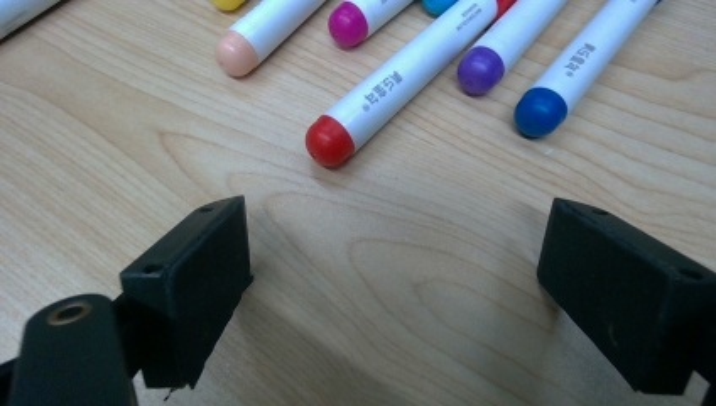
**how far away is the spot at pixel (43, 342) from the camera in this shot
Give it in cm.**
approximately 5.1 centimetres

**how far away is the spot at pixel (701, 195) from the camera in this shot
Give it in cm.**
approximately 11.2 centimetres

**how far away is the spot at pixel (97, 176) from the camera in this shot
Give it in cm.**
approximately 11.6 centimetres

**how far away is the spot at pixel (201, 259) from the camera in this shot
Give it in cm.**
approximately 6.8 centimetres

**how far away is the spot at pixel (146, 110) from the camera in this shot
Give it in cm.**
approximately 12.9 centimetres

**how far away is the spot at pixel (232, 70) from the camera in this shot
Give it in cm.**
approximately 13.0 centimetres

